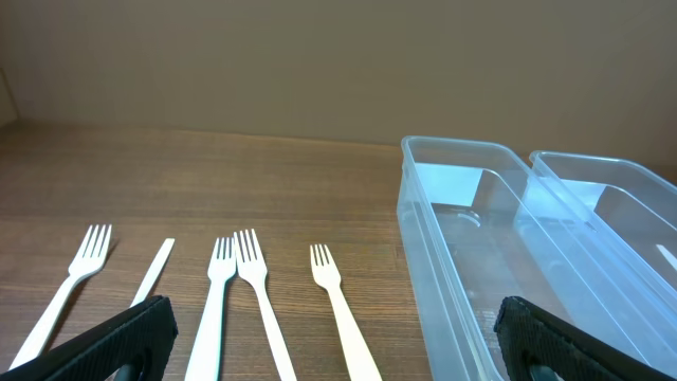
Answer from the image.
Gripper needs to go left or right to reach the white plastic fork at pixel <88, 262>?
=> Left.
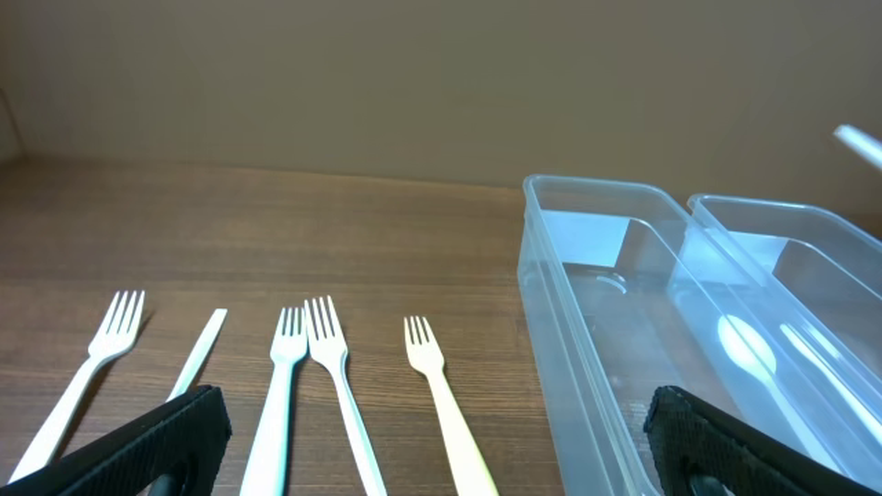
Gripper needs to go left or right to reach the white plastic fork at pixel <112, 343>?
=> Left.
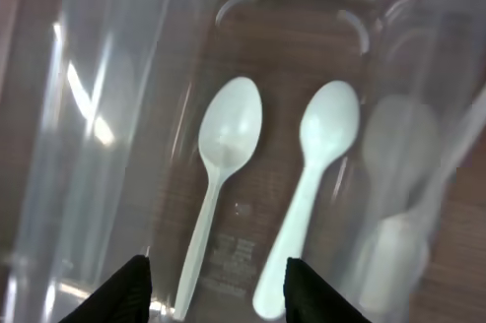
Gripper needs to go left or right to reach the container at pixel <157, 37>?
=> Left.
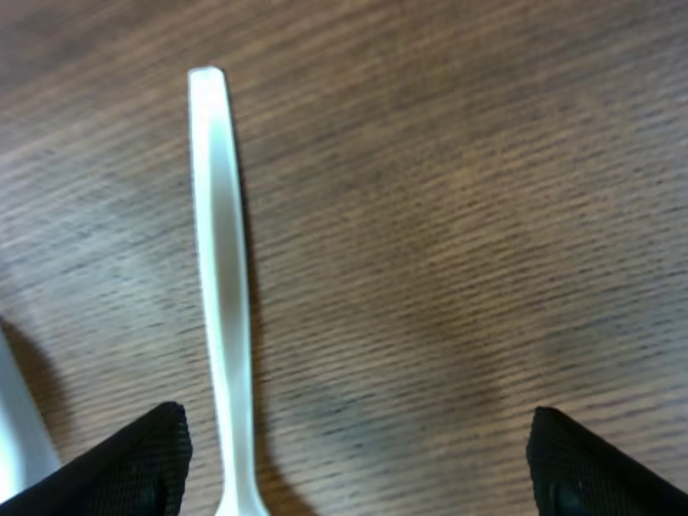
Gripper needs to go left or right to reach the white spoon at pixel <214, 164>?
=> Left.
